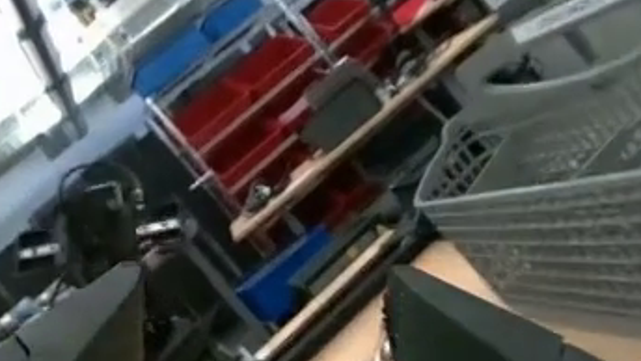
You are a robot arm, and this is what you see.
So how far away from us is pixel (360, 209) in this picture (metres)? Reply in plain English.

Roughly 3.92 meters.

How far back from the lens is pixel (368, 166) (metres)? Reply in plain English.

Looks like 3.82 meters.

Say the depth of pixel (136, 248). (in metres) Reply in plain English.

I'd estimate 0.60 meters.

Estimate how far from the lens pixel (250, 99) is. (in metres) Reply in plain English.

Pixel (250, 99) sits about 4.03 meters away.

